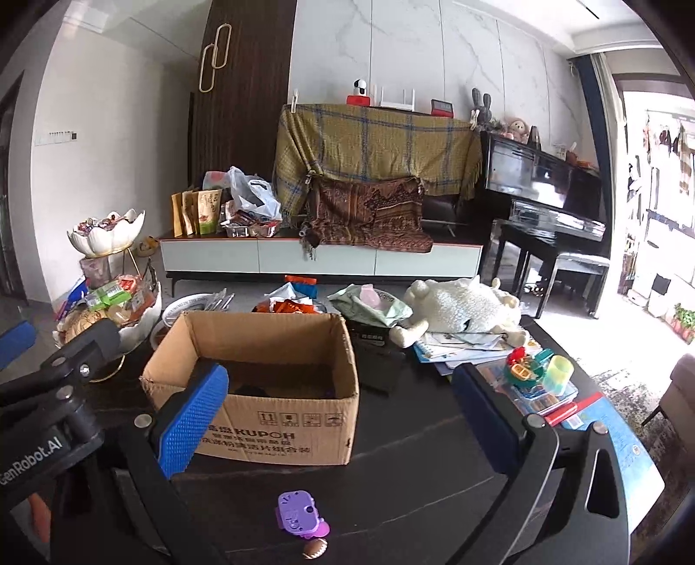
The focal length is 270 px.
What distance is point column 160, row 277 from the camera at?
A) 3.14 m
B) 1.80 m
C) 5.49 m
B
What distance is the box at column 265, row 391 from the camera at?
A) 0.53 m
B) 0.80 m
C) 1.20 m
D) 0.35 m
D
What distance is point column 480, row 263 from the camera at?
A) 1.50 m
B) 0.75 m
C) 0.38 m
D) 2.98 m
A
